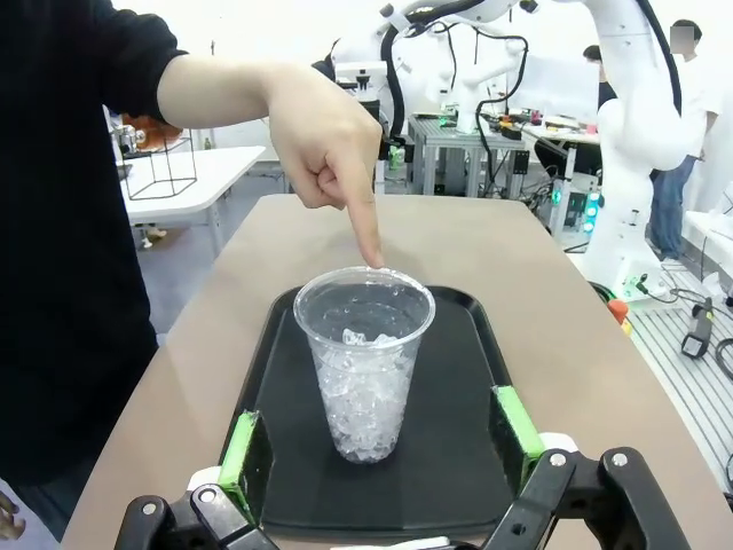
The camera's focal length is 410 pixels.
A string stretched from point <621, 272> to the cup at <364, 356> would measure 71 cm.
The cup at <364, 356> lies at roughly 25 cm from the camera.
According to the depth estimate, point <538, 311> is 53 cm from the camera.
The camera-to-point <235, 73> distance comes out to 32 cm.
